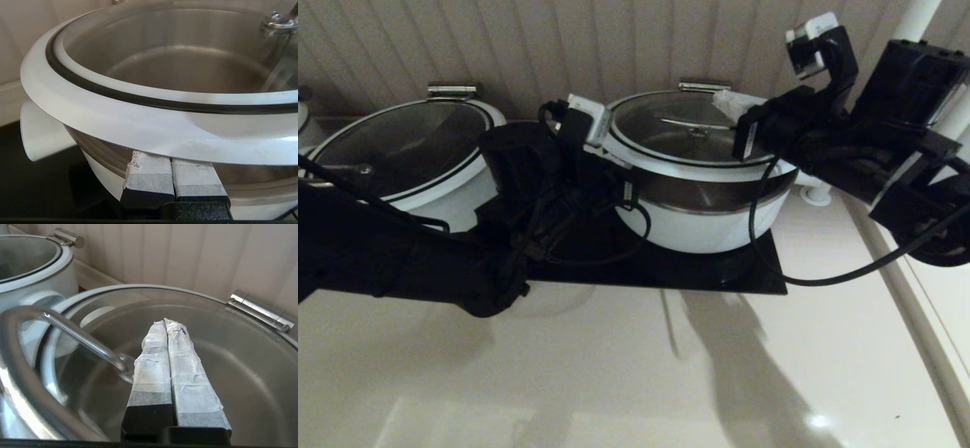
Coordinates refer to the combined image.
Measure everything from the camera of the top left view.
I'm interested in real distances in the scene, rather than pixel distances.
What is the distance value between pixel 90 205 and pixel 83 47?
173 millimetres

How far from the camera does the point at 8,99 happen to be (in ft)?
1.187

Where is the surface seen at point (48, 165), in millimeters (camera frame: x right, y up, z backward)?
(-137, -73, -270)

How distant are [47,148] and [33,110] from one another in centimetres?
4.5

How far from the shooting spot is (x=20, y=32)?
1.077 feet

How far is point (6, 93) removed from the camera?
357mm

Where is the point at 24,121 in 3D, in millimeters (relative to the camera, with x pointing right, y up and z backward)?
(-123, -9, -198)

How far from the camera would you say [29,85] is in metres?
0.117

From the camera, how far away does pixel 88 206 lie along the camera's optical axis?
0.229 meters

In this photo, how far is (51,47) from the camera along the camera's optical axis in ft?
0.487

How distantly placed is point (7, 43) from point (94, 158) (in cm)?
30.2

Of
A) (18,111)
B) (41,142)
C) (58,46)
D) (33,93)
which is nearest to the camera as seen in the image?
(33,93)

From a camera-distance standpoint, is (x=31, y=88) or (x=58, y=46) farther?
(x=58, y=46)

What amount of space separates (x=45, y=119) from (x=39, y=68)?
90mm

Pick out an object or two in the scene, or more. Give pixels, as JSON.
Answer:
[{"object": "lid", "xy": [165, 130]}]

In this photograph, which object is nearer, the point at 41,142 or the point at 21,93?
the point at 41,142

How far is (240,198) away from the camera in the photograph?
12.1 centimetres

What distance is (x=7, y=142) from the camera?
302 millimetres
